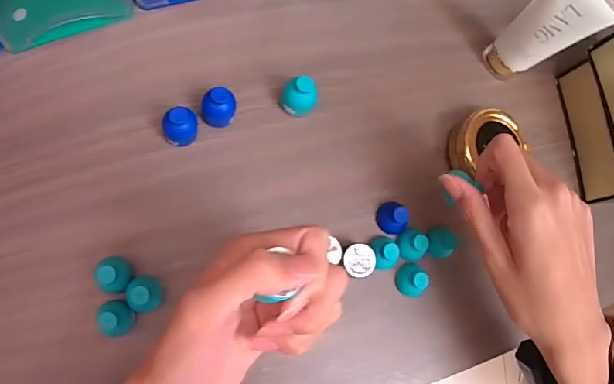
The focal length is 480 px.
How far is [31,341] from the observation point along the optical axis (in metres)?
0.300

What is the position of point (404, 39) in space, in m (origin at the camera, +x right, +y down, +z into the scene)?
(0.093, -0.140, 0.416)

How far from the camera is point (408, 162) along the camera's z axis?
391mm

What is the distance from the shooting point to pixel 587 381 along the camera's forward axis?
0.860 feet

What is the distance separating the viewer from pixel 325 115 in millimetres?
382

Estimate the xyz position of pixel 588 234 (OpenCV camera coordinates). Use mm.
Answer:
(195, 20, 284)

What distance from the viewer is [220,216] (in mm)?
348

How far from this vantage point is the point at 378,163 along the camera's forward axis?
1.262ft

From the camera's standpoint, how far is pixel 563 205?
27.1 cm

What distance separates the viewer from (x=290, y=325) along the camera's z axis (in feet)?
0.773

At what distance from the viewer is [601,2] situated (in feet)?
0.938

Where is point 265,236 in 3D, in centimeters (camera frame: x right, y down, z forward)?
(-2.1, 2.3, 24.2)
